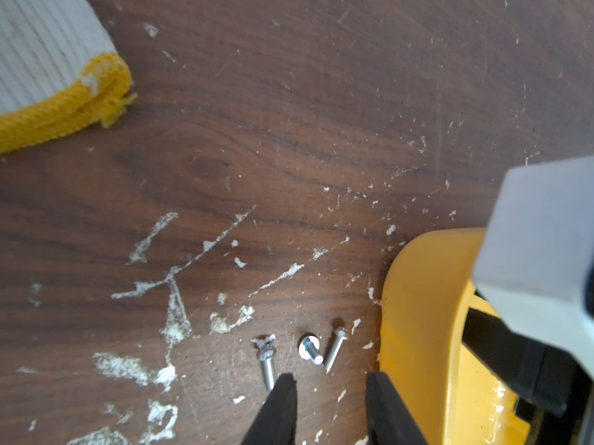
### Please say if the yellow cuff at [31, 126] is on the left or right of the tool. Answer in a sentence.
To line up with the yellow cuff at [31, 126], the gripper must shift left.

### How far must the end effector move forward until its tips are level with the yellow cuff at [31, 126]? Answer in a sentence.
Along the tool axis, the yellow cuff at [31, 126] sits beyond the tool tip by 0.031 metres.

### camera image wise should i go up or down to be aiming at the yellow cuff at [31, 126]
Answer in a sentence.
For the fingers to point right at the yellow cuff at [31, 126], the wrist-cam view says move up.

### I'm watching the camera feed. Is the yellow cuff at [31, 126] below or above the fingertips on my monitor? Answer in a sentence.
In the photo, the yellow cuff at [31, 126] is above the fingertips.

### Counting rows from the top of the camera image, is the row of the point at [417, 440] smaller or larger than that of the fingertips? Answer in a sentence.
The row number is larger for the point at [417, 440].

